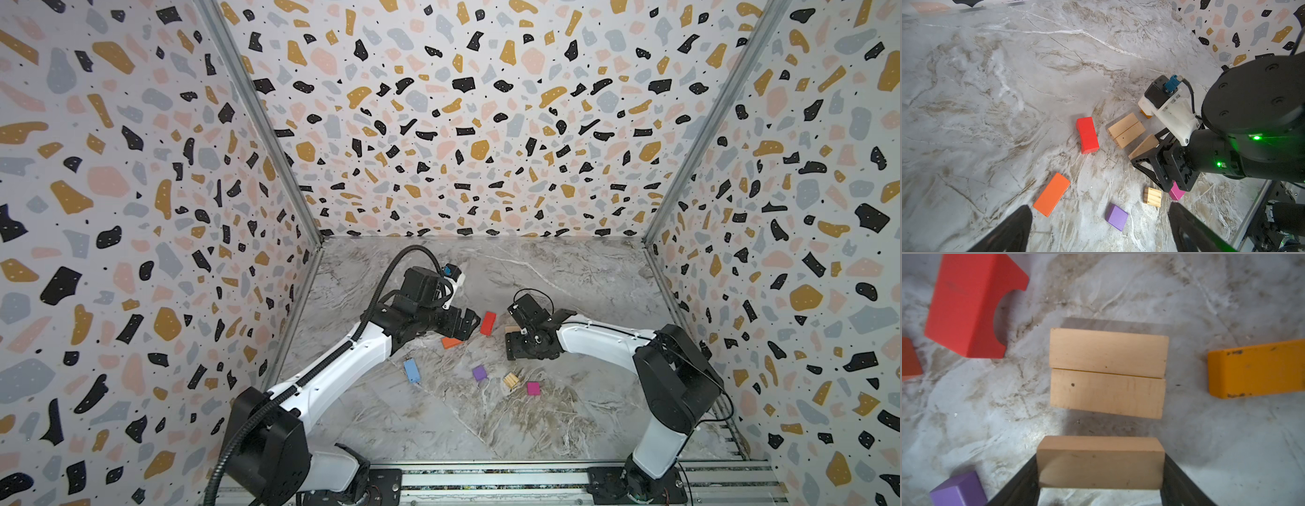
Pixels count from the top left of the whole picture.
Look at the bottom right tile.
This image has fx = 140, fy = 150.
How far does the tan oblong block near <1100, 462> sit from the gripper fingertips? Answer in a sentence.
The tan oblong block near <1100, 462> is located 1.2 centimeters from the end effector's fingertips.
